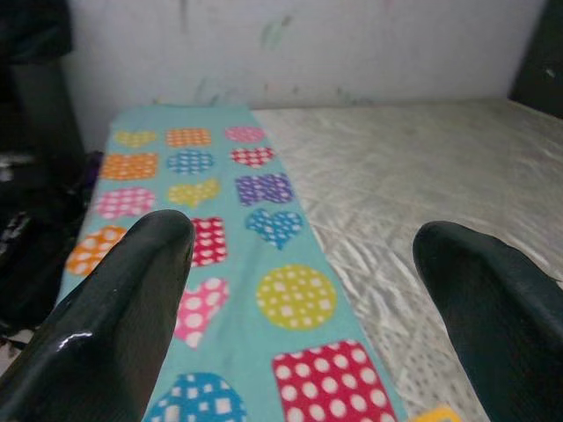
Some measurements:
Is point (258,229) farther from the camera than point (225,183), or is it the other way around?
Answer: point (225,183)
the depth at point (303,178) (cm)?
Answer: about 94.8 cm
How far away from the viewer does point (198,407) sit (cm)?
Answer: about 43.9 cm
